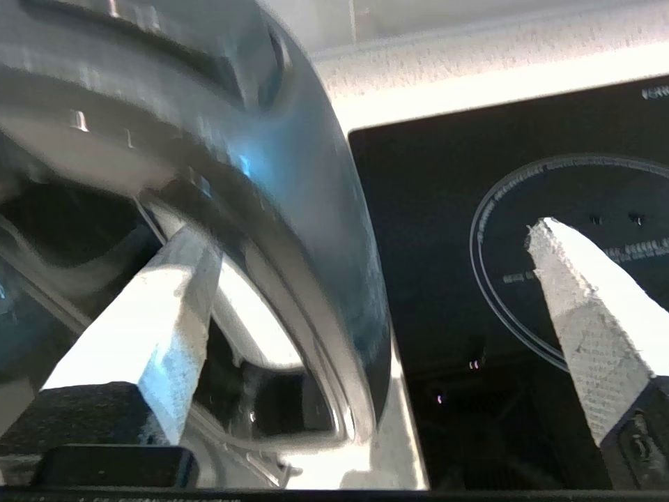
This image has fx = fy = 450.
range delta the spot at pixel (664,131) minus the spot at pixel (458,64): -2.7 in.
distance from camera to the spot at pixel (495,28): 16.8 in.
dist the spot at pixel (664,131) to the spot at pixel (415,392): 12.0 in.
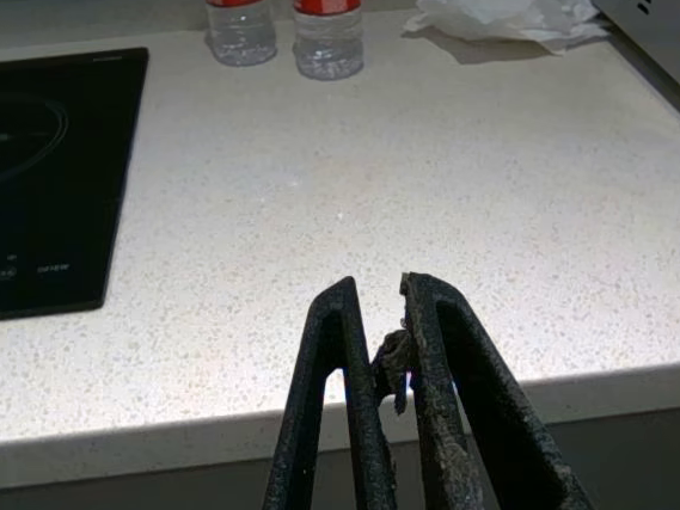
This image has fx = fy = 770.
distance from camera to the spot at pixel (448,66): 30.7 in.
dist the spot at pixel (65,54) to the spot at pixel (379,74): 13.6 in.
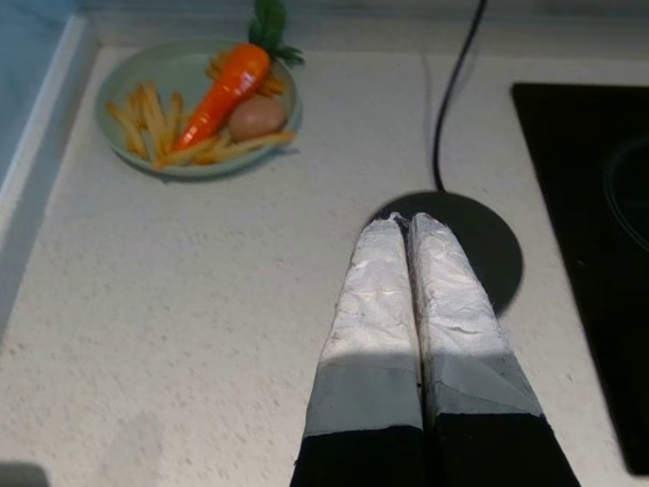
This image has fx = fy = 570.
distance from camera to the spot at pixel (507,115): 24.1 in.
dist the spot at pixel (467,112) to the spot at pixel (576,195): 6.0 in.
